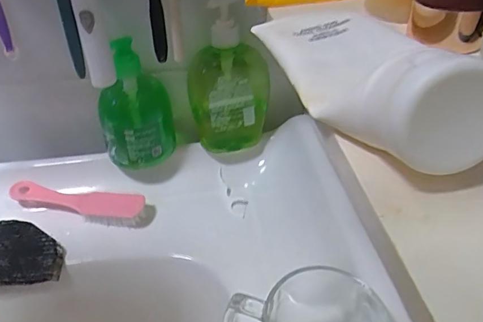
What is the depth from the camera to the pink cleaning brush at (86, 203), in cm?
50.4
